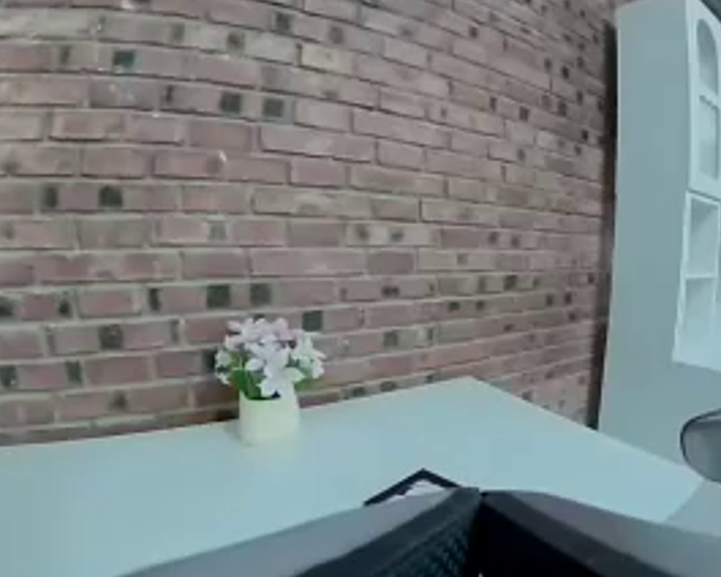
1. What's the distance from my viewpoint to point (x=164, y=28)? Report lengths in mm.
approx. 654 millimetres
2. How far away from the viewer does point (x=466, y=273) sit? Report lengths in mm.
approx. 965 millimetres
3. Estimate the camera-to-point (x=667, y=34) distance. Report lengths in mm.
approx. 883 millimetres
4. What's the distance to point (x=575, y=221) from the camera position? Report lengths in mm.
approx. 1110 millimetres
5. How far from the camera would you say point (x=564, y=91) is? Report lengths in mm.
approx. 1036 millimetres
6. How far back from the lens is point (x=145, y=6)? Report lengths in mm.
approx. 633 millimetres
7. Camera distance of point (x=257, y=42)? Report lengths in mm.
approx. 718 millimetres
